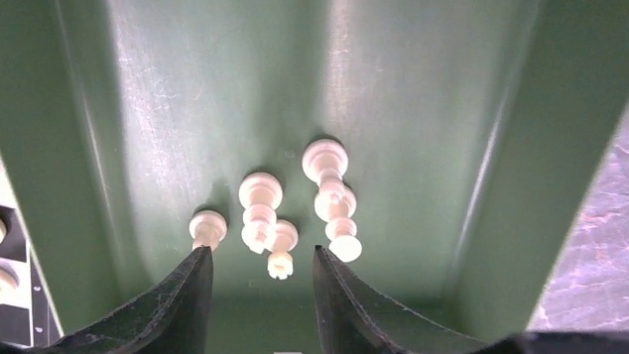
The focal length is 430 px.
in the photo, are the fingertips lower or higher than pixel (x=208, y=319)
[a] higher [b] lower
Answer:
[a] higher
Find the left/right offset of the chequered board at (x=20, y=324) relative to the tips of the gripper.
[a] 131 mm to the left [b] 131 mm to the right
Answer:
[a] 131 mm to the left
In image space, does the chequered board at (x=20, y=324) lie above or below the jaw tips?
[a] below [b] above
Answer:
[a] below
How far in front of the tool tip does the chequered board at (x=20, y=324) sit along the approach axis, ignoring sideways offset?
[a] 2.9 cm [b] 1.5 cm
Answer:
[b] 1.5 cm
